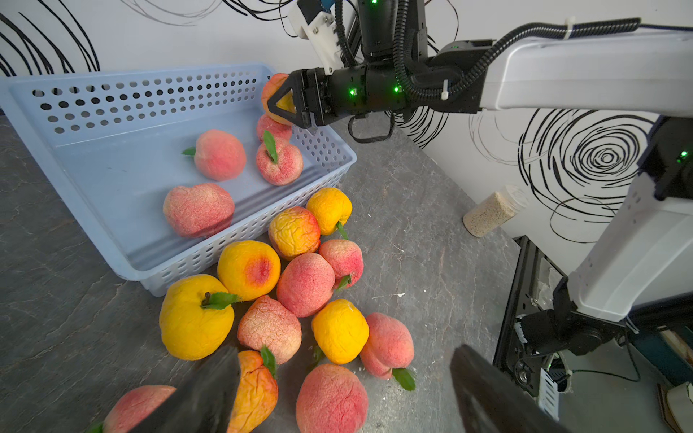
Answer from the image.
Which side of the photo, top or bottom, should a crop start from so that the pink peach at (198,208) disappears before the leaf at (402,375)?

Top

After turning the image 90 degrees counterclockwise, is the leaf above or below the pink peach at (198,208)?

Above

If you sort the orange-pink peach at (268,327) and the leaf by x ascending, which is at index 0, the leaf or the orange-pink peach at (268,327)?

The orange-pink peach

